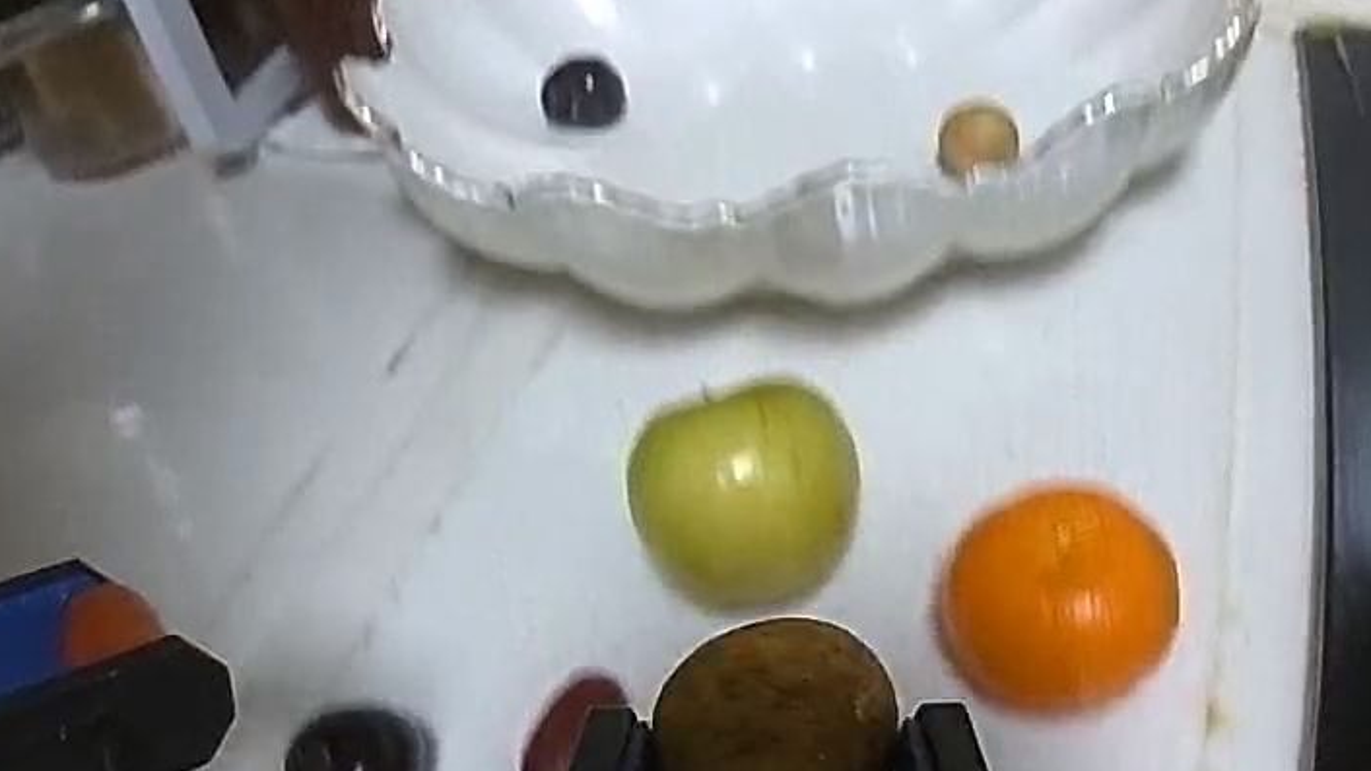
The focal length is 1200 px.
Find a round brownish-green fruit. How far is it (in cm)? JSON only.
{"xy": [775, 770], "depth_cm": 11.3}
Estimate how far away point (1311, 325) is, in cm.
29.0
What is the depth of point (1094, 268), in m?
0.319
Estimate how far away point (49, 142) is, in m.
0.477
